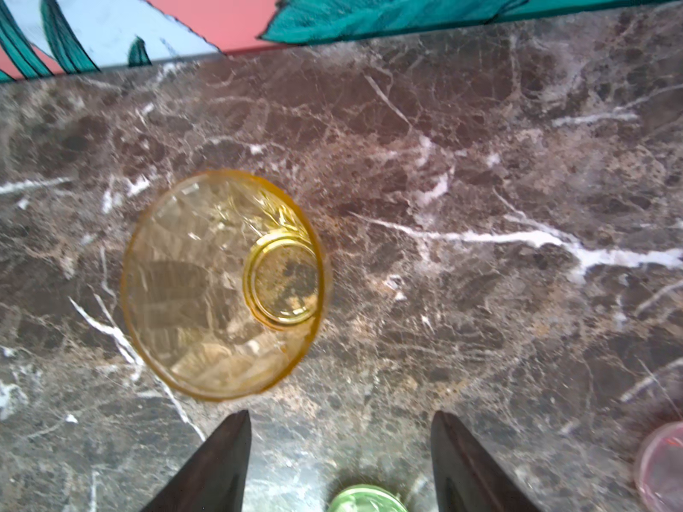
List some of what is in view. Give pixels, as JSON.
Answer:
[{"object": "amber glass", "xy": [220, 287]}]

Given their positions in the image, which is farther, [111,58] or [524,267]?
[111,58]

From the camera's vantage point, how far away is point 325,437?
18.8 cm

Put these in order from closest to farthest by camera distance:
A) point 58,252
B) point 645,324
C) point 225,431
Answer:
point 225,431
point 645,324
point 58,252

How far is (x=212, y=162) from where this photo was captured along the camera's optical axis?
0.209 m

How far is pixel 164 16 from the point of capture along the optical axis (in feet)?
0.645

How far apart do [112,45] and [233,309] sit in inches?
8.21

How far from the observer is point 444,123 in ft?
0.624

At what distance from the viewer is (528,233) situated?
0.591ft

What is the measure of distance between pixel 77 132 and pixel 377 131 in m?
0.234

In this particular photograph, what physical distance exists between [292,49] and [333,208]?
110 millimetres

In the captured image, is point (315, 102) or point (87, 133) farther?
point (87, 133)

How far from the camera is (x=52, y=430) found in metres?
0.214

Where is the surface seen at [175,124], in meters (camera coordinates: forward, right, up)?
(0.214, -0.124, 0.091)

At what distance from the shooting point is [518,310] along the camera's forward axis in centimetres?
17.8

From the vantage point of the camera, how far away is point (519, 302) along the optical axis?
0.179 m

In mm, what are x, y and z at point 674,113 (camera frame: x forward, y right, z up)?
(174, 196, 78)

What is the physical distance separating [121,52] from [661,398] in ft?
1.399
